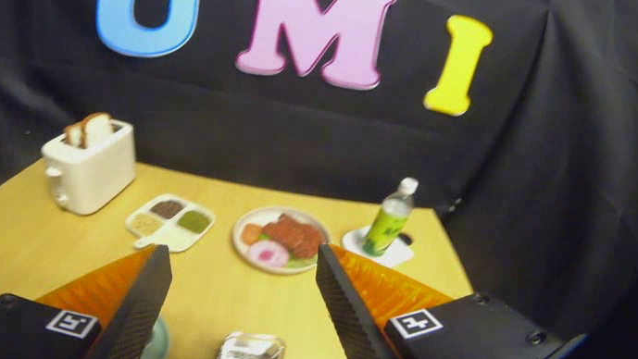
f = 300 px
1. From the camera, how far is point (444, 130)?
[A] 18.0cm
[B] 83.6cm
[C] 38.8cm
B
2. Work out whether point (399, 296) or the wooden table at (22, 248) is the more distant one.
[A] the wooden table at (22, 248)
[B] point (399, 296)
A
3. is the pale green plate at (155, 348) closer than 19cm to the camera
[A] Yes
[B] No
B
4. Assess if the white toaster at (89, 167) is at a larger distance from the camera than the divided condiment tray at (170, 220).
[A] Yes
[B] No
B
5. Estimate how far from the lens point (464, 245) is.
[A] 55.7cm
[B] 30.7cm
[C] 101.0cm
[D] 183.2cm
C
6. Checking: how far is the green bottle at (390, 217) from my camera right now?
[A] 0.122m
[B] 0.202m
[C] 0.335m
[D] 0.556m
D
